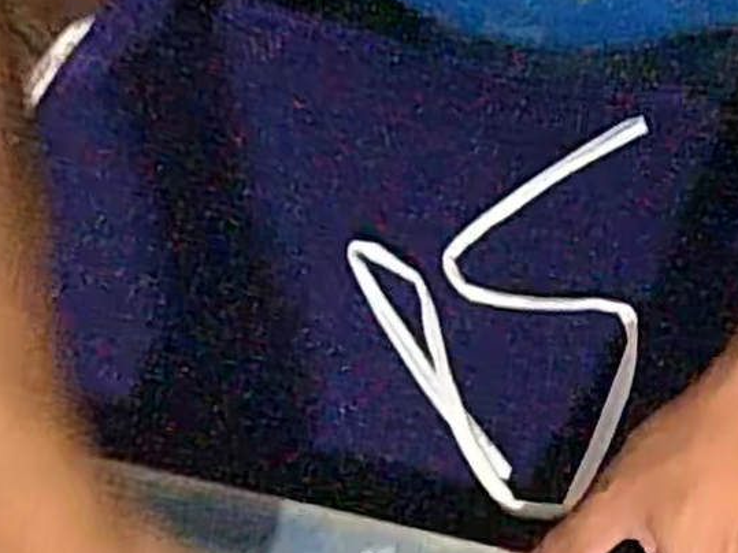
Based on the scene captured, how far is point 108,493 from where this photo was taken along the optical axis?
33.8cm

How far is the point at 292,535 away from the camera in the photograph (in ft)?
1.54

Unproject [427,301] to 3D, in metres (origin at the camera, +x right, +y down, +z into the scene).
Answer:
(0.036, 0.015, 0.564)

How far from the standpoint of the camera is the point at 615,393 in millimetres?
518

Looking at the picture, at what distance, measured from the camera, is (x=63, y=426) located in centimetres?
33.8

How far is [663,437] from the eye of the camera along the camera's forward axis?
1.357 ft

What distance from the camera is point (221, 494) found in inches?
18.97

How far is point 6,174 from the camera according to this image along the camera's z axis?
359 millimetres

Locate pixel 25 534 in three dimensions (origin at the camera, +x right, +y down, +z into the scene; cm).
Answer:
(-10.4, 8.1, 32.8)

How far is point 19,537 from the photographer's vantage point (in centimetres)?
32.9

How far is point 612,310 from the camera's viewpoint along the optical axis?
0.55 m
